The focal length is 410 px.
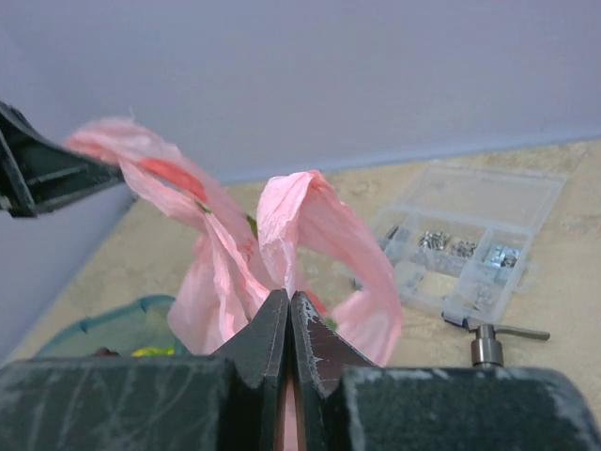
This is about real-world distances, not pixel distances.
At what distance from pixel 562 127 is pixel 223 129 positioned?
0.593 metres

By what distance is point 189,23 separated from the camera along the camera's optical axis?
2.240 feet

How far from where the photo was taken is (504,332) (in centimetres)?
42.0

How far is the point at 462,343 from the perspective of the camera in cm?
44.1

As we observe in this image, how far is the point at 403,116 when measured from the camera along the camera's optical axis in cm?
69.4

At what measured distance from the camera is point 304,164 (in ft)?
2.710

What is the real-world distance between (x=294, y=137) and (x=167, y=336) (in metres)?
0.432

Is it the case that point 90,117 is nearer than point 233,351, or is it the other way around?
point 233,351

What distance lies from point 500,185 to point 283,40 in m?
0.405

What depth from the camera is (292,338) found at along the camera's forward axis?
0.102 meters

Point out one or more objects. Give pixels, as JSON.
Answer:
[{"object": "bag", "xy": [210, 272]}]

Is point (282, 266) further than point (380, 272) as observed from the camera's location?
No

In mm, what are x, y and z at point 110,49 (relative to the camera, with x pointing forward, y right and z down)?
(762, -358, -332)

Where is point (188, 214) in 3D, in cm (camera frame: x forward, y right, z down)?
(35.8, -9.9, -0.9)

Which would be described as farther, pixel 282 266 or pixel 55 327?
pixel 55 327

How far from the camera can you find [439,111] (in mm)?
669

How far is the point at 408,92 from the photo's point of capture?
0.663 m

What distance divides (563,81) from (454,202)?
0.230 meters
